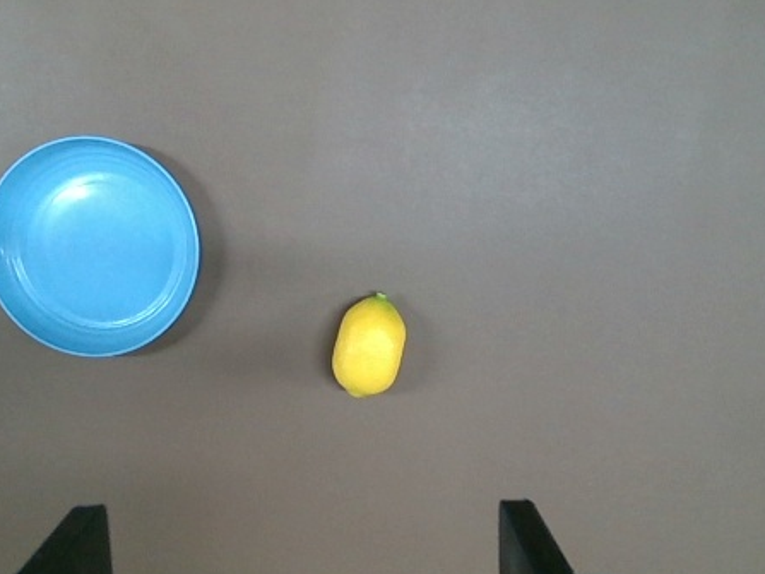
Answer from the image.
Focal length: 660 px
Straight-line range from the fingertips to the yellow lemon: 391 millimetres.
